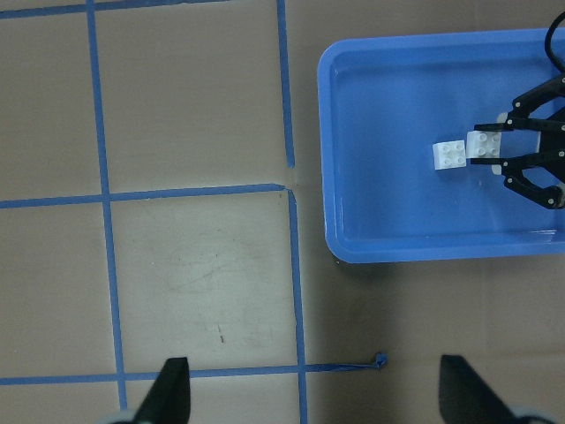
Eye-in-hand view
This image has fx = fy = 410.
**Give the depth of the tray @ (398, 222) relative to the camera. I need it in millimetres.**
It's roughly 522 mm from the lens.

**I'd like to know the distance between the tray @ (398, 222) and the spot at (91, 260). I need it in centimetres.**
My estimate is 40.2 cm.

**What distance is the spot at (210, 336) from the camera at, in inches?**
Roughly 21.2 in from the viewpoint.

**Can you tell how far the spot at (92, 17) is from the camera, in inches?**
About 20.4 in.

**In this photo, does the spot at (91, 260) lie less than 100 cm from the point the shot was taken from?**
yes

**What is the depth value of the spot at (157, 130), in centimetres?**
Its depth is about 52.5 cm.

